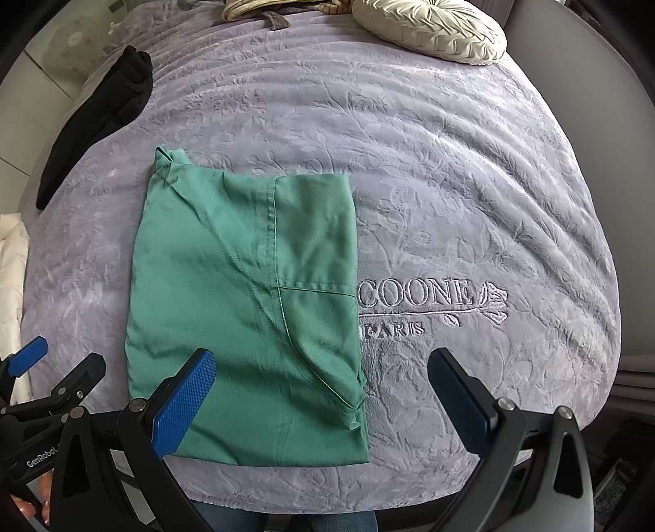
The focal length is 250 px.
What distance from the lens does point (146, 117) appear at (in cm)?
34.2

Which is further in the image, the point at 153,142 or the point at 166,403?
the point at 153,142

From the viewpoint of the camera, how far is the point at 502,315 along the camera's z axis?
0.251m

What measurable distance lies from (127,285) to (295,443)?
1.017 ft

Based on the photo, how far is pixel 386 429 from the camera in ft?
0.733

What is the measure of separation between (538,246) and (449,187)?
0.554ft

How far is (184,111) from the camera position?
0.337 m

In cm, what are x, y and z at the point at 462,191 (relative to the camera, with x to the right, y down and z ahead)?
(19.1, -11.9, 29.4)

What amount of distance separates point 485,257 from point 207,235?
334 mm

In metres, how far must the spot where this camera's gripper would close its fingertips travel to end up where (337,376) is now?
0.096

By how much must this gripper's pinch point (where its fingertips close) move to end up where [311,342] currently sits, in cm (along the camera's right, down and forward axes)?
(-1.3, 2.2, 9.2)

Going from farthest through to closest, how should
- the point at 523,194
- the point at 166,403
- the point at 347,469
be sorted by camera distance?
1. the point at 523,194
2. the point at 347,469
3. the point at 166,403

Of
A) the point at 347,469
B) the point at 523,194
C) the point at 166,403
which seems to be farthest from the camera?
the point at 523,194

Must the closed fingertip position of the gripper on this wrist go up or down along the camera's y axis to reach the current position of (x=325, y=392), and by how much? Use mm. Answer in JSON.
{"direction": "down", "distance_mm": 65}

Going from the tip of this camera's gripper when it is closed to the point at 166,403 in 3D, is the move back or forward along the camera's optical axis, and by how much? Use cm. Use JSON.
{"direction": "back", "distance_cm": 5.9}

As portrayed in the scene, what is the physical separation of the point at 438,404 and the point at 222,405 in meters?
0.226

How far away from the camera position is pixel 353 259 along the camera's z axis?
24.0 cm

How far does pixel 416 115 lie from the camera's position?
0.316 metres

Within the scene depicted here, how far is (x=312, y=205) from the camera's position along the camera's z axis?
0.251 m

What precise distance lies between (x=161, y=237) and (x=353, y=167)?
0.253 m

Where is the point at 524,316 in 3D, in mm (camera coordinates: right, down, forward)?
(260, 51, 248)

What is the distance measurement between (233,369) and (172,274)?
123 millimetres

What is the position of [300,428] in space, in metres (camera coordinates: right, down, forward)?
(-0.022, 0.139, 0.202)

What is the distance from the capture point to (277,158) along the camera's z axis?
1.004ft

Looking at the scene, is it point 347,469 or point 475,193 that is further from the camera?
point 475,193

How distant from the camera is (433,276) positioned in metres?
0.271
